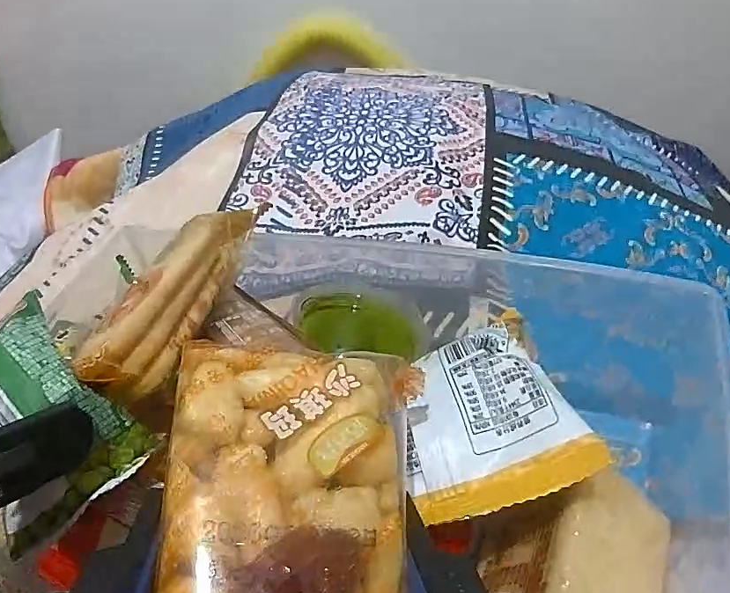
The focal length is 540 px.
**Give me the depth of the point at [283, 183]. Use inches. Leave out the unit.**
13.9

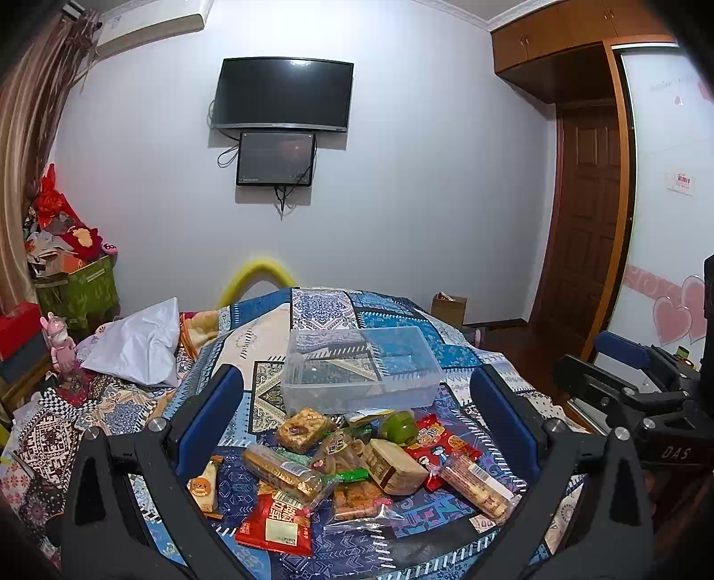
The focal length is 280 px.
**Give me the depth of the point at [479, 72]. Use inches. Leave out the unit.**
53.0

